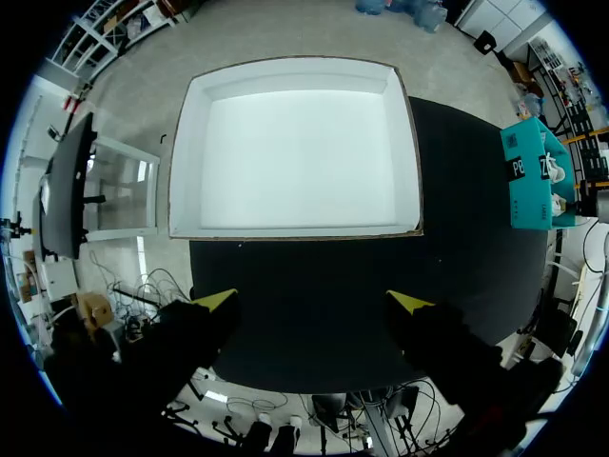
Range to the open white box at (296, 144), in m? about 0.346 meters
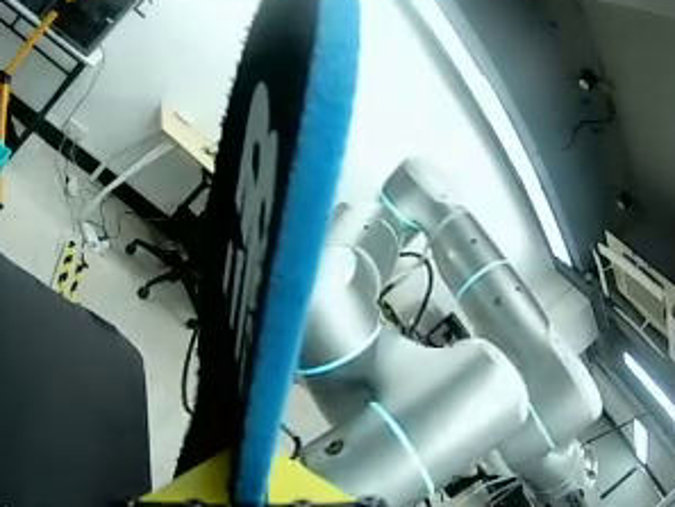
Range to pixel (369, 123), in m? about 3.645 meters
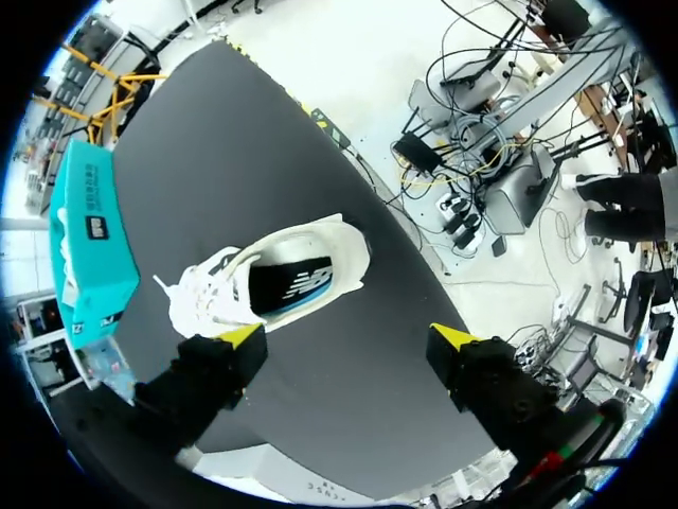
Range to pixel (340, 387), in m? about 0.280 meters
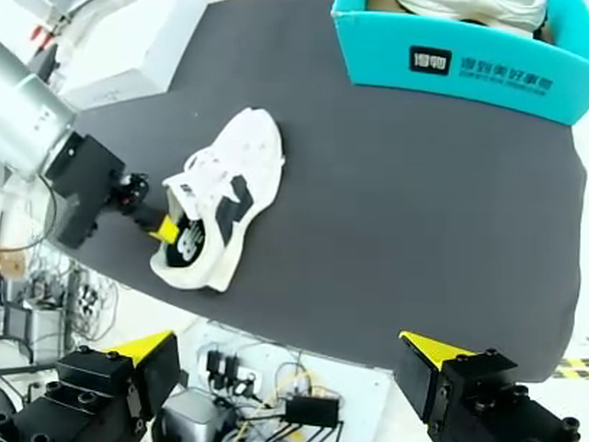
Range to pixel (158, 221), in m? about 0.357 meters
